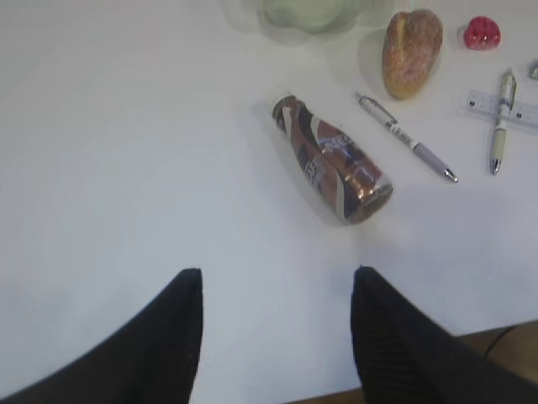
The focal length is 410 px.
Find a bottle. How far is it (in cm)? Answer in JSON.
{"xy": [348, 180], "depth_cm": 37.6}
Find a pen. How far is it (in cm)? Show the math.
Location: (374, 108)
Edges: (357, 93), (456, 182)
Size in the image = sqrt((456 - 357)**2 + (182 - 93)**2) = 133 px
Real size ~ 15.0 cm
Depth = focal length * real size / size in the image = 410 * 15.0 / 133 = 46.2 cm
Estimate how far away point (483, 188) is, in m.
0.427
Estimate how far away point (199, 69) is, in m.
0.511
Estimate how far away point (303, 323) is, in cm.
37.6
